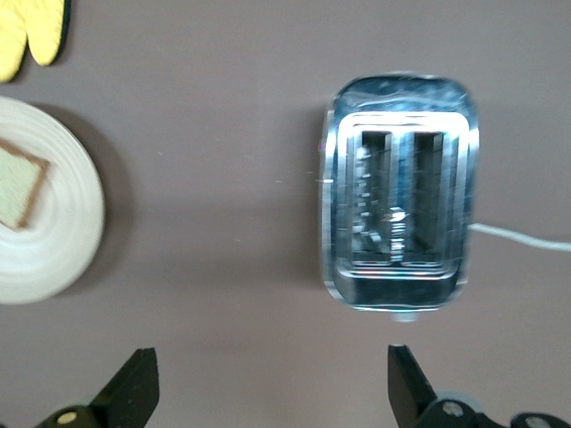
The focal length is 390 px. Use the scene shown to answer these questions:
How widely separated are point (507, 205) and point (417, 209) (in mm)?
207

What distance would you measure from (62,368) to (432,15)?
30.92 inches

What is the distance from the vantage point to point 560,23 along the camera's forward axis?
20.24 inches

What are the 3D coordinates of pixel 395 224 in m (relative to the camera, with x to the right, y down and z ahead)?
(0.115, 0.011, 0.402)

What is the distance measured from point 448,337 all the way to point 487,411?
0.14 metres

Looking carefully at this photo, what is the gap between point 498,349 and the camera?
1.930ft

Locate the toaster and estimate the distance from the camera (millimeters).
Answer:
(398, 205), 401 millimeters

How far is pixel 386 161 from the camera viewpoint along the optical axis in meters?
0.40

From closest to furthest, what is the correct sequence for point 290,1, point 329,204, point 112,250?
1. point 329,204
2. point 290,1
3. point 112,250

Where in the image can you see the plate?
[66, 251]

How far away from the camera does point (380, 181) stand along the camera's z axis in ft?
1.36

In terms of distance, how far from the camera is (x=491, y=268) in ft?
1.87

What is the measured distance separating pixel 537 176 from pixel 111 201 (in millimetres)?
632

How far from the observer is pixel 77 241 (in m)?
0.58

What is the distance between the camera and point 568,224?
0.55 m

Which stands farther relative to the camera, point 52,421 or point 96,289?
point 96,289

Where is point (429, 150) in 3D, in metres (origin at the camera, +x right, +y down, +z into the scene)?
(0.151, -0.066, 0.404)

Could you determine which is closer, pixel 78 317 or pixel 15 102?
pixel 15 102

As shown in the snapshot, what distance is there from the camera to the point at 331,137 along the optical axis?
39.0 centimetres
